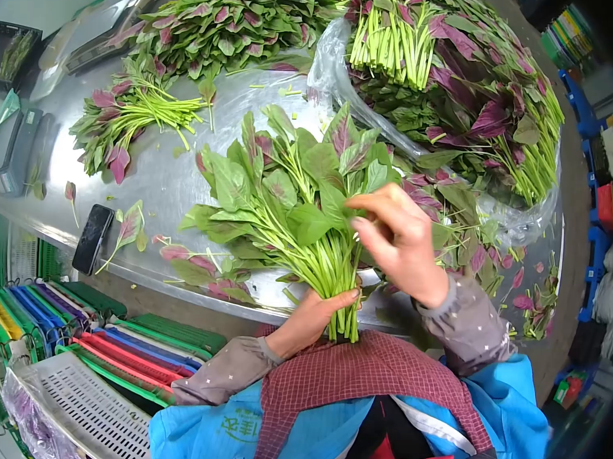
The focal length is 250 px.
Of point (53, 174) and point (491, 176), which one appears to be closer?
point (491, 176)

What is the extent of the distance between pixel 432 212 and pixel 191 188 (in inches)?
18.55

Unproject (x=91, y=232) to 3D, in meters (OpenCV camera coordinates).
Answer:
(-0.486, 0.003, 0.406)

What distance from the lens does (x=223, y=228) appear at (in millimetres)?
306

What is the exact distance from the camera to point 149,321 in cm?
102.1

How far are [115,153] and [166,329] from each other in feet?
3.118

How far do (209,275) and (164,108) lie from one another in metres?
0.367

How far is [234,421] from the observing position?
7.06 inches

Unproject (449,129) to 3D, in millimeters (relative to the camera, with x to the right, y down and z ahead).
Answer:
(257, -174, 358)

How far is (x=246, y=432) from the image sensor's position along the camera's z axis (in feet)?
0.568

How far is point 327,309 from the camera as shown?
309mm

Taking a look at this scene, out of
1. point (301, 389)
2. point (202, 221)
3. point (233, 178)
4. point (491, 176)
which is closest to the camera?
point (301, 389)

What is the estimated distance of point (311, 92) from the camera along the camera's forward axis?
454 mm

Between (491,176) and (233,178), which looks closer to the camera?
(233,178)

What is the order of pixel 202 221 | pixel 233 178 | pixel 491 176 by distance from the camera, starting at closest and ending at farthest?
pixel 233 178, pixel 202 221, pixel 491 176

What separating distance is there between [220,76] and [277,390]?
1.978 ft

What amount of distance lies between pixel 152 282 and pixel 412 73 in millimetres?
572

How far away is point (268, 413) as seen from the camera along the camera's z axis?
0.191 metres

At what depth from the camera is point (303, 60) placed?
47.1 centimetres

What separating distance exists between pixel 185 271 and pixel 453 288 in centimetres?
44.4

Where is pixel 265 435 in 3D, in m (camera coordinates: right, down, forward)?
(-0.029, 0.189, 0.166)

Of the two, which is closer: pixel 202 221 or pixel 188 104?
pixel 202 221

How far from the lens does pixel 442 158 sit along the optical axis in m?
0.394
